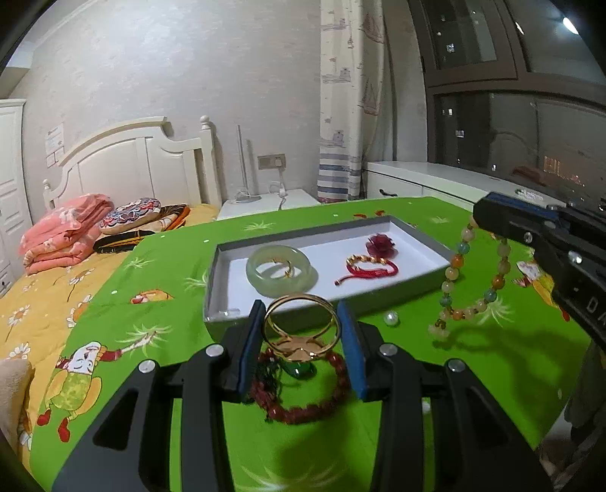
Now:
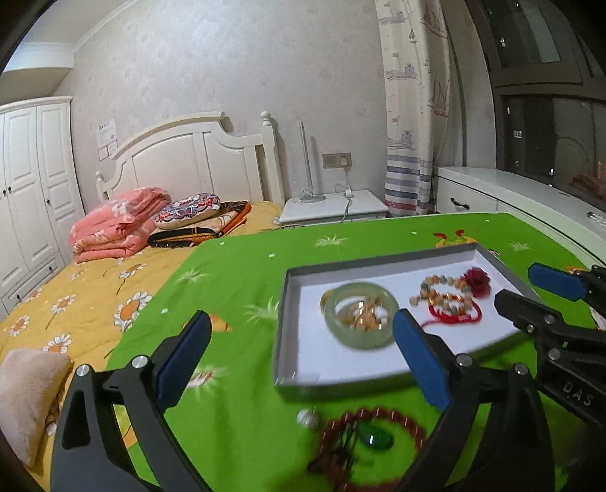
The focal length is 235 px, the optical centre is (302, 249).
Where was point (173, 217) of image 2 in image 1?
[117, 221]
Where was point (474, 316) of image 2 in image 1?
[390, 270]
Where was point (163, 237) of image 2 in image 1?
[107, 242]
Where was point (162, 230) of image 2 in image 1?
[107, 235]
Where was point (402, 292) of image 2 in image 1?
[320, 257]
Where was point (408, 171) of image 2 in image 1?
[339, 168]
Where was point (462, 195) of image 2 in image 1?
[390, 186]
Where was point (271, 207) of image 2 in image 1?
[209, 209]
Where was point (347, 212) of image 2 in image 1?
[281, 209]
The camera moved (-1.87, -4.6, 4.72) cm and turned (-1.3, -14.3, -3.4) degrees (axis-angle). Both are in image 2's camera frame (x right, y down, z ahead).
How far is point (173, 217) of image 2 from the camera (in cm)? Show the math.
Match in image 1: (117, 221)
Lens distortion: too large to triangulate
Estimated depth ≈ 100.2 cm
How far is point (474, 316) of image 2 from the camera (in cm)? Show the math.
Match in image 1: (390, 270)
Lens distortion: too large to triangulate
Estimated depth ≈ 20.3 cm
